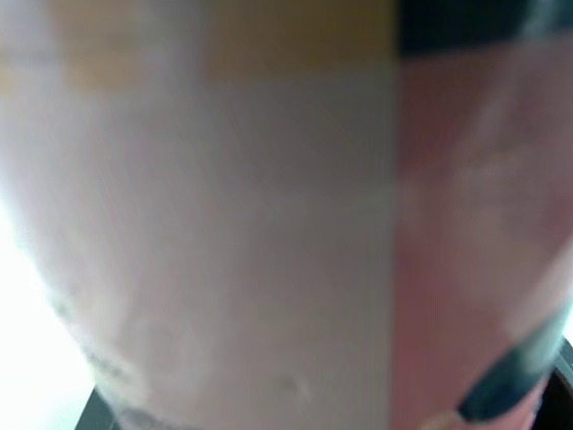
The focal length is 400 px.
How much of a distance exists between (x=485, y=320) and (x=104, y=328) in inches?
2.35

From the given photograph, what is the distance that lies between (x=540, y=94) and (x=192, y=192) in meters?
0.061

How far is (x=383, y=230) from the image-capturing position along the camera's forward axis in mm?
56

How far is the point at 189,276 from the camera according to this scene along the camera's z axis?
5.9 cm

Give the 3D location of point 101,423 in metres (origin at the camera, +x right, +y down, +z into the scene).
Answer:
(-0.030, 0.033, 0.064)

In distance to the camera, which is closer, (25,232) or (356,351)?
(356,351)

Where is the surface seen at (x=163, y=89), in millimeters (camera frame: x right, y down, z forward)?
(-18, -19, 59)

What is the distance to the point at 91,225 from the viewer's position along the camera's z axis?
0.213ft

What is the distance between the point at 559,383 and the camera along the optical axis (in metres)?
0.063

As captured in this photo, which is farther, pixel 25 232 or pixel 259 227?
pixel 25 232

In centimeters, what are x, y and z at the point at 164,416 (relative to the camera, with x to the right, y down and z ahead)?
(-1.9, 3.1, 6.1)

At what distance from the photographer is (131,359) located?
0.205 ft

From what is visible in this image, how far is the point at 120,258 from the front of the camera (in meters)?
0.063

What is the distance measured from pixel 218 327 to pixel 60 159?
0.039 m

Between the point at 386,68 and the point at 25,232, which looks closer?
the point at 386,68

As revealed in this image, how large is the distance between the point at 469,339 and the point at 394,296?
0.55 inches

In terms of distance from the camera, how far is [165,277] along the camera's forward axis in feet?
0.197

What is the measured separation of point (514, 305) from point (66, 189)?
77 mm

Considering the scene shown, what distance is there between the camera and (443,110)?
0.186ft

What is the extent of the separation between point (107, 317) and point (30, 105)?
0.127 ft

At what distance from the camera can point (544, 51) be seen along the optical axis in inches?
2.61
